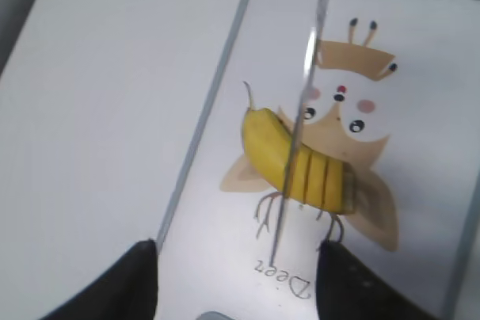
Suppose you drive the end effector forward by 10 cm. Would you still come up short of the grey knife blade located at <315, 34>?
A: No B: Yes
B
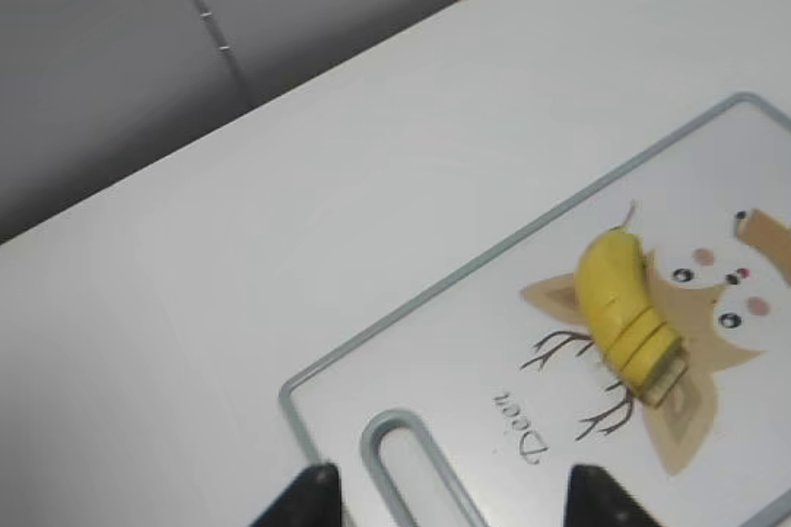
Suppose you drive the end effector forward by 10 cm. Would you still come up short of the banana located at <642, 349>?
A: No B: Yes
B
